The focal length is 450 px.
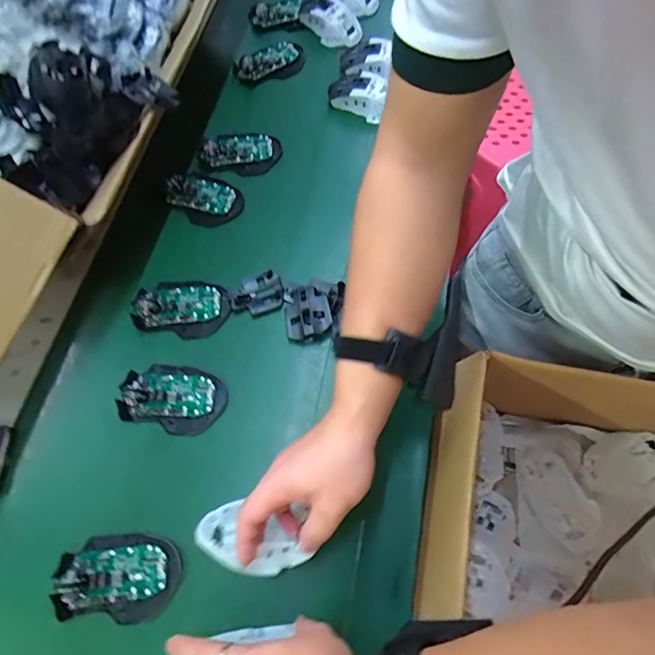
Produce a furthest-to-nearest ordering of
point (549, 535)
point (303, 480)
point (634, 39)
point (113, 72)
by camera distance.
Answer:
point (549, 535) > point (113, 72) > point (303, 480) > point (634, 39)

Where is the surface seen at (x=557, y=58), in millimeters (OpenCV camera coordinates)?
(120, -141, 234)

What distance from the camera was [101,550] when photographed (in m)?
0.434

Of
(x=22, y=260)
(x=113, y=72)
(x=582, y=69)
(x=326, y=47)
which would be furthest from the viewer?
(x=326, y=47)

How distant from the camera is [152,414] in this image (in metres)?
0.485

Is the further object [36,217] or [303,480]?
[36,217]

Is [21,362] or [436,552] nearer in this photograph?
[436,552]

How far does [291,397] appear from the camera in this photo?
19.81 inches

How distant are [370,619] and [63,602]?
28.0 cm

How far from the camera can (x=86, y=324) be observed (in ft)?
1.780

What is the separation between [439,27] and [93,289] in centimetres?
50.6

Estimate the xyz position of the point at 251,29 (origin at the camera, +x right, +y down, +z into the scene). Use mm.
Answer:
(-124, -487, 732)

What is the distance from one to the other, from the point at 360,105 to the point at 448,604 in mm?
619

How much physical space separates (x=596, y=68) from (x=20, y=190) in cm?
45.1

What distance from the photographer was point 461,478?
41.1cm

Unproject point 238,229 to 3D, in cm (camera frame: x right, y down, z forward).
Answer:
(-12.0, -13.2, 60.2)

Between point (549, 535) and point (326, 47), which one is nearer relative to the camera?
point (549, 535)

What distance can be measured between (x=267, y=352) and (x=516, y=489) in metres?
0.368

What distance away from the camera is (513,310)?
1.687ft

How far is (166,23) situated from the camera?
58.2cm

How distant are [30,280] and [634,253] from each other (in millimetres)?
481

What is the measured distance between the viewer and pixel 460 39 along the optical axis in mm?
262

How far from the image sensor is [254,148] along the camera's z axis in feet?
2.084
